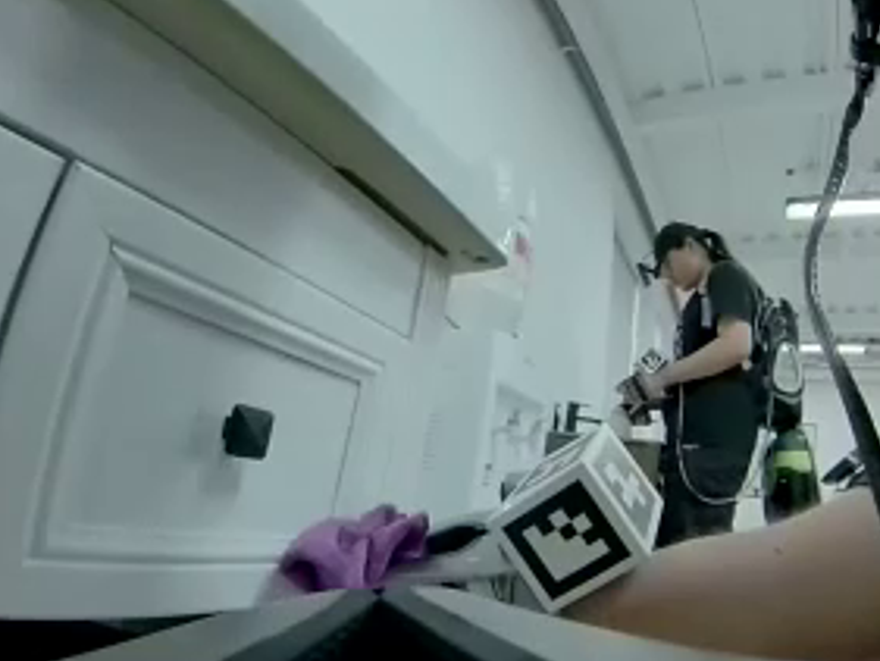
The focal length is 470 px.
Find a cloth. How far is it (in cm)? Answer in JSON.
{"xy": [342, 556], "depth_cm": 29.9}
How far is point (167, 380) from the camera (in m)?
0.247
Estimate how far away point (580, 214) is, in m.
2.292
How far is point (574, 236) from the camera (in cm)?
218.5
